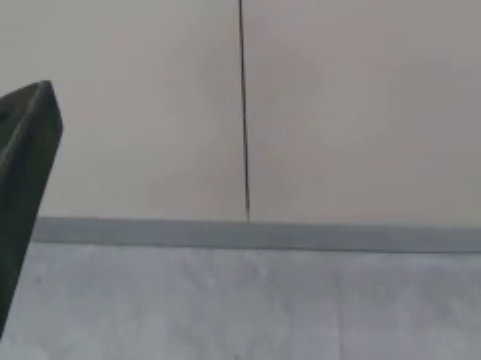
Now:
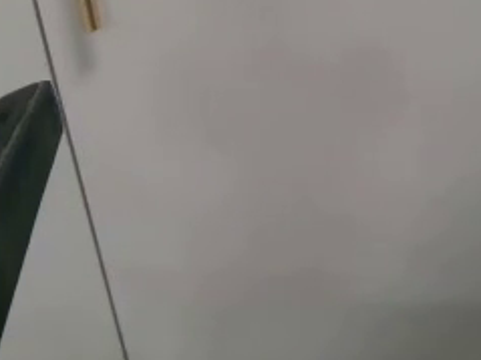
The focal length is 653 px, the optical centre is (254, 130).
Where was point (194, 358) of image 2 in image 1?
[294, 164]
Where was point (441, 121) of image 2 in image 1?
out of view
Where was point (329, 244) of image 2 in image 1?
[404, 54]
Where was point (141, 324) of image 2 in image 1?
[261, 131]
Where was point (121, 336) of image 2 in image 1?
[243, 144]
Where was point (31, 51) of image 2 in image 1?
out of view
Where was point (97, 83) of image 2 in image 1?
out of view
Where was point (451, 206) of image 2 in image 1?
out of view
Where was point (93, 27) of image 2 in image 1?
out of view
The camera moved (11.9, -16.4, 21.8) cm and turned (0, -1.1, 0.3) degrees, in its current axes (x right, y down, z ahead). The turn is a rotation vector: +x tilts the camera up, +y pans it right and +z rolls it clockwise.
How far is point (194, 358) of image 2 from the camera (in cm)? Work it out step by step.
Match in image 1: (294, 164)
Lens distortion: small
Without the rotation = (294, 164) rotated by (0, 1.1, -0.3) degrees = (307, 164)
Shift in y = 164 - 358 = -194 px
Pixels from centre = 164 - 130 = 34 px
Depth = (focal length * move down - pixels from centre * move ahead) / shift = (653 * (-16.4) - 34 * 21.8) / (-194) = (-10709.2 - 741.2) / (-194) = -11450.4 / (-194) = 59.0 cm
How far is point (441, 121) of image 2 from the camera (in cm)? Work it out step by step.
Match in image 1: out of view, so can't triangulate
Depth by eye: about 38.9 cm
